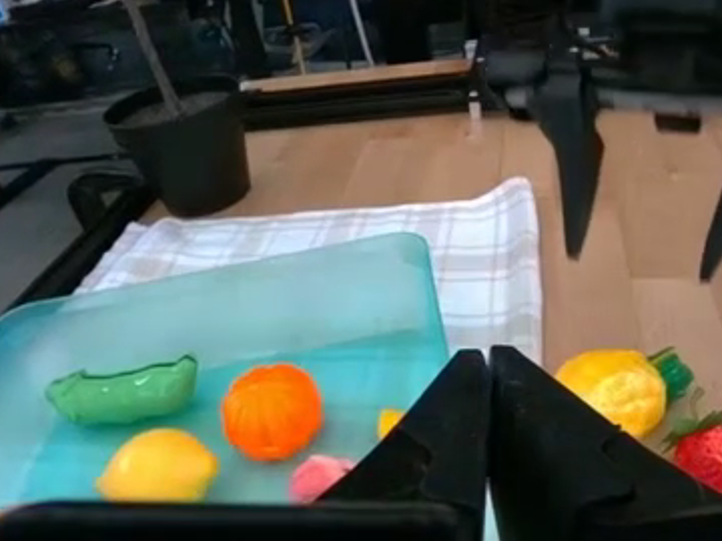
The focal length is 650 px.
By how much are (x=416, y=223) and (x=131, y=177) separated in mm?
296

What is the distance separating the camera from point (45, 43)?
3.603m

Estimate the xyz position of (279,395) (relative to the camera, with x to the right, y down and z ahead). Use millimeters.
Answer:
(-41, 64, 339)

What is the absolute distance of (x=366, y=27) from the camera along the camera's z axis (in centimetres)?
100.0

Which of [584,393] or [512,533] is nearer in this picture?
[512,533]

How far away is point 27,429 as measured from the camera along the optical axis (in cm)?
39.5

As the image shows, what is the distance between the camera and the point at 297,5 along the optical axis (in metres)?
2.481

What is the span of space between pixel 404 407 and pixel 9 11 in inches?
83.15

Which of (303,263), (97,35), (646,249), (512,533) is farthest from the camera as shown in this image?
(97,35)

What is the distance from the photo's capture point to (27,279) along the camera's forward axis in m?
2.293

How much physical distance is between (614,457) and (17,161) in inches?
144.50

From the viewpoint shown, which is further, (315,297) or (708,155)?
(708,155)

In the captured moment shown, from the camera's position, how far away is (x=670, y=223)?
0.451 m

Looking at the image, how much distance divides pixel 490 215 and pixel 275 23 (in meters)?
2.210

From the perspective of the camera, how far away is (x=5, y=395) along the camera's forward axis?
386 mm

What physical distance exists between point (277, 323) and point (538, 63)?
0.219 m

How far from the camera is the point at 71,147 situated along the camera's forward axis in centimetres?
329.9

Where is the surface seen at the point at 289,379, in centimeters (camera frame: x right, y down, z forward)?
(-3.6, 5.8, 34.8)

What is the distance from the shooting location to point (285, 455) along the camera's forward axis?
1.120ft

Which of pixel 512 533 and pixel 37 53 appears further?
pixel 37 53

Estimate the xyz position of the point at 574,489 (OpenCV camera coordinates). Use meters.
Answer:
(0.020, 0.021, 0.060)

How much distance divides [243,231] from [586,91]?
13.06 inches

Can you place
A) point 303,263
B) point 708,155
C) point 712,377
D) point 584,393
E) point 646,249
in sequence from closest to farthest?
point 584,393, point 712,377, point 303,263, point 646,249, point 708,155
